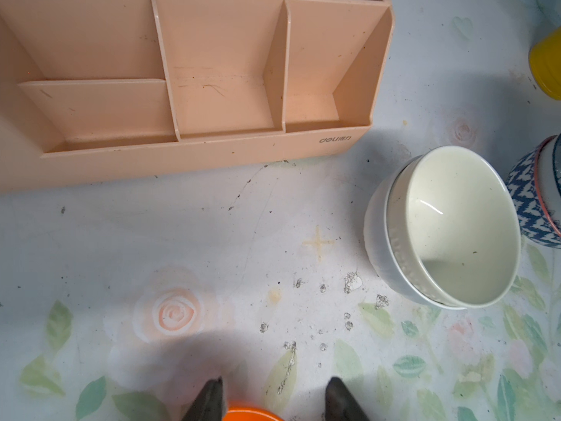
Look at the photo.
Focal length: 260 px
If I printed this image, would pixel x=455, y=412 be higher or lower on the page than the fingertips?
lower
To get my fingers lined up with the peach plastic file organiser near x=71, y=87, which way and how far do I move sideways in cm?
left 11.8 centimeters
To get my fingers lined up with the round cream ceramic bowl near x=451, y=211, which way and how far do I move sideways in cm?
right 15.7 centimeters
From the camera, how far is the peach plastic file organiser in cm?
14.9 centimeters
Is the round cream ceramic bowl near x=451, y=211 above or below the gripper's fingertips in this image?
above
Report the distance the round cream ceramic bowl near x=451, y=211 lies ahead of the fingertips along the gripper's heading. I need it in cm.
14.9 centimeters
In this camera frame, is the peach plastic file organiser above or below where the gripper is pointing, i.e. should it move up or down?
up
